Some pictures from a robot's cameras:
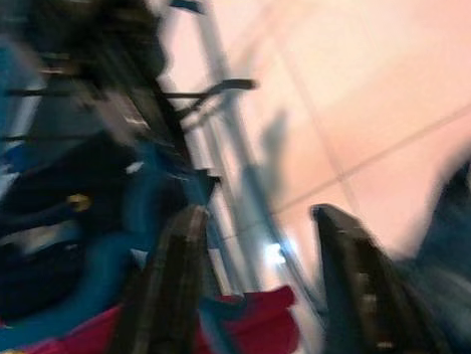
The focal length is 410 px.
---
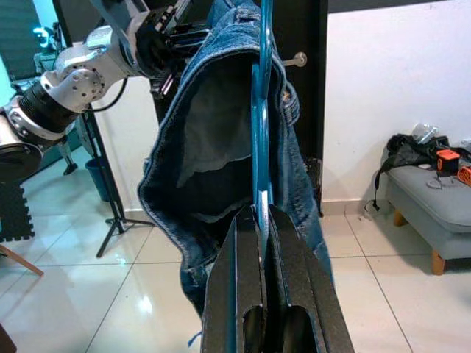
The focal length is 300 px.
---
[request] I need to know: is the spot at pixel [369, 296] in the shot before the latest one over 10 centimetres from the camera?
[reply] Nope
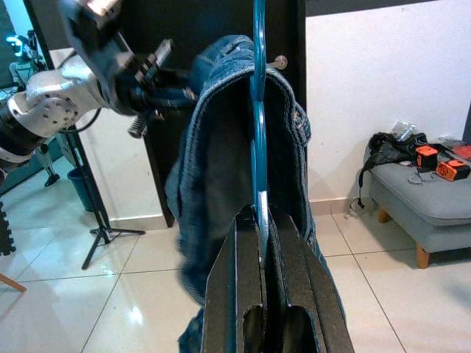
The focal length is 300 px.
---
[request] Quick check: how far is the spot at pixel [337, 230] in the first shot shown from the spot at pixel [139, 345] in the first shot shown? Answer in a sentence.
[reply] The segment joining the spot at pixel [337, 230] in the first shot shown and the spot at pixel [139, 345] in the first shot shown has a length of 4.9 centimetres.
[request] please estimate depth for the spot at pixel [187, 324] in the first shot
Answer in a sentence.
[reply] The z-distance from the camera to the spot at pixel [187, 324] in the first shot is 7.6 centimetres.
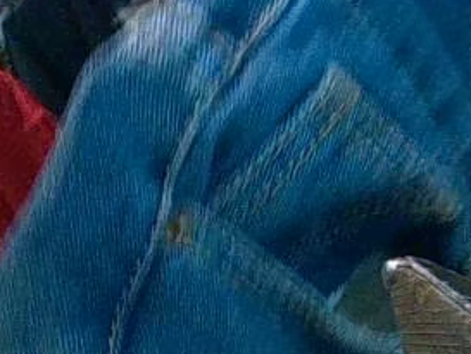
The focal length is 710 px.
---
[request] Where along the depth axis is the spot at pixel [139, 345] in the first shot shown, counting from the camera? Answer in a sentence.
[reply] The photo places the spot at pixel [139, 345] in the first shot shown at a depth of 7.0 centimetres.
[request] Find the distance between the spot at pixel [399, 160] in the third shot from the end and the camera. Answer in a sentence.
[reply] The spot at pixel [399, 160] in the third shot from the end is at a depth of 118.8 centimetres.
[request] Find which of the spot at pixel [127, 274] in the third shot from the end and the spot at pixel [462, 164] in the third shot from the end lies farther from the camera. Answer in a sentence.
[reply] Of the spot at pixel [127, 274] in the third shot from the end and the spot at pixel [462, 164] in the third shot from the end, the camera is farther from the spot at pixel [127, 274] in the third shot from the end.
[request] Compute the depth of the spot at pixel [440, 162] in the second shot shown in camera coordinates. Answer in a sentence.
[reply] The spot at pixel [440, 162] in the second shot shown sits 110.7 centimetres from the camera.
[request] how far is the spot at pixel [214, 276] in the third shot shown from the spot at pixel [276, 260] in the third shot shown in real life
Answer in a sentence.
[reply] Going straight from the spot at pixel [276, 260] in the third shot shown to the spot at pixel [214, 276] in the third shot shown covers 1.6 centimetres.
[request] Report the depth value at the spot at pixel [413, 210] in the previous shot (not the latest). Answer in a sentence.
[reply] The camera sees the spot at pixel [413, 210] in the previous shot (not the latest) at a depth of 104.4 centimetres.
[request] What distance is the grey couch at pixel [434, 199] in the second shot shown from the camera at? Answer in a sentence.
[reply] The distance between the camera and the grey couch at pixel [434, 199] in the second shot shown comes out to 103.2 centimetres.
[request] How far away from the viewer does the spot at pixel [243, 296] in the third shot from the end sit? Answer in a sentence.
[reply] The distance between the camera and the spot at pixel [243, 296] in the third shot from the end comes out to 6.5 centimetres.
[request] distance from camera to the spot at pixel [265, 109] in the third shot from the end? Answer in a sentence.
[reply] The distance from the camera to the spot at pixel [265, 109] in the third shot from the end is 10.5 centimetres.
